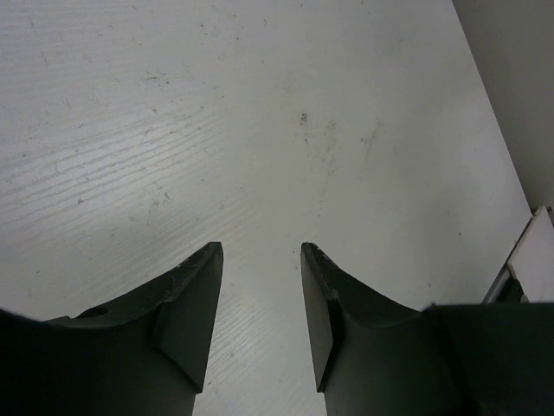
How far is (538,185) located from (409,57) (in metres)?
0.346

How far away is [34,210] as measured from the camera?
0.156 meters

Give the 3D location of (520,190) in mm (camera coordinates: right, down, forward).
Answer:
(384, -35, 512)

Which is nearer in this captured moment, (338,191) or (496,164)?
(338,191)

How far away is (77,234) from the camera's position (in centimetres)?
16.5

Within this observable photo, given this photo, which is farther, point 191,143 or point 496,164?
point 496,164

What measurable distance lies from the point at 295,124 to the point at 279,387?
18.7 cm

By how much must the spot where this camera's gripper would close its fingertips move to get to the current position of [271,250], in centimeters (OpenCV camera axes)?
(0.5, 0.9, 8.0)

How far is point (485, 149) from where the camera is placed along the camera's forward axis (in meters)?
0.461

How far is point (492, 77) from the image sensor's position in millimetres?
510

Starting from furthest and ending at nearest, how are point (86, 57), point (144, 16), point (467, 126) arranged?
point (467, 126), point (144, 16), point (86, 57)

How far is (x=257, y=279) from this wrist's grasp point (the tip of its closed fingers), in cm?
7.5

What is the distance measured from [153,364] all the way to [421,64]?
0.430 m

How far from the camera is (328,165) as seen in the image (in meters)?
0.274

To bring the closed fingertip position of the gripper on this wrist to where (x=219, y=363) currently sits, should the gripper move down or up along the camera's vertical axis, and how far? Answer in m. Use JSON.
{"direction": "down", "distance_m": 0.071}

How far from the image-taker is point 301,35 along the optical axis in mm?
280

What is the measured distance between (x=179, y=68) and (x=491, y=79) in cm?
50.5

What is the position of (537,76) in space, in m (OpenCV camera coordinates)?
(0.388, -0.197, 0.484)

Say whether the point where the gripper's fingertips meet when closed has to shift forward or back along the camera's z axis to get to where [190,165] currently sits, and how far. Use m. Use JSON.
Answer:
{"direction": "forward", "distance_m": 0.055}

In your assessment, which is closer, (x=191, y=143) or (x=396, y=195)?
(x=191, y=143)

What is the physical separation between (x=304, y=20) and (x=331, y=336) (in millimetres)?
281

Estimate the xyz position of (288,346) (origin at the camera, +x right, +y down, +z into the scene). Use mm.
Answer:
(12, 89, 226)

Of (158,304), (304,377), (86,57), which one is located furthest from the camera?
(304,377)

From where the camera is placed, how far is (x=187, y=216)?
0.199 meters

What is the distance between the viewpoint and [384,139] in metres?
0.326

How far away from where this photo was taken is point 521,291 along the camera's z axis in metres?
0.436

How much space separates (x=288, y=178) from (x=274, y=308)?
92 mm
